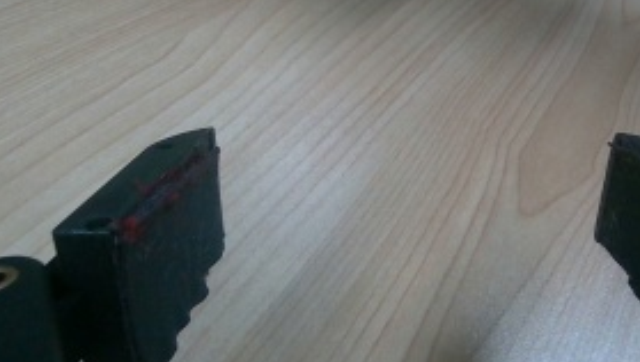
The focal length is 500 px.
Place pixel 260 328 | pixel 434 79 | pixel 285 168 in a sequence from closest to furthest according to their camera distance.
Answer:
pixel 260 328
pixel 285 168
pixel 434 79

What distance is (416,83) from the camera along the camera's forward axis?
0.573ft

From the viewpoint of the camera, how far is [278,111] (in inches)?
6.39

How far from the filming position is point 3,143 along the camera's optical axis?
148mm

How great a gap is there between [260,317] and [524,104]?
0.383 ft

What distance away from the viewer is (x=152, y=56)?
0.572 ft

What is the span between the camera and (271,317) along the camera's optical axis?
122mm

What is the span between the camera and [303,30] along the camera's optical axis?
18.8 cm

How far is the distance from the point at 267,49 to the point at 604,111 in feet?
0.41

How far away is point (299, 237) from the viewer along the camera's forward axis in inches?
5.33

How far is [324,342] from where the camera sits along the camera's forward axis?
119 millimetres

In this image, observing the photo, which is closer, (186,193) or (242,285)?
(186,193)

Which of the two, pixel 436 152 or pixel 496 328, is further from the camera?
pixel 436 152

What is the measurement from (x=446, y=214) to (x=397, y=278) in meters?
0.03

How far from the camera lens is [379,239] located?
0.446ft

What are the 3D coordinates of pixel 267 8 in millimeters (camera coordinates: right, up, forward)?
(-21, 69, 195)

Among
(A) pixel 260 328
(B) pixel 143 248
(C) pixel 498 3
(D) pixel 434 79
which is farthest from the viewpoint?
(C) pixel 498 3

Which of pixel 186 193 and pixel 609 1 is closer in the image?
pixel 186 193

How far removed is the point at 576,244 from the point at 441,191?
41 millimetres

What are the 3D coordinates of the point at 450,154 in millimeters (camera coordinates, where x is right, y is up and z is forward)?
(42, 8, 155)

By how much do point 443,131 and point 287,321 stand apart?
0.262 feet

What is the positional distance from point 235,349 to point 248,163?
0.176 ft

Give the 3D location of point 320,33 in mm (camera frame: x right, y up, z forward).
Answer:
(0, 57, 188)
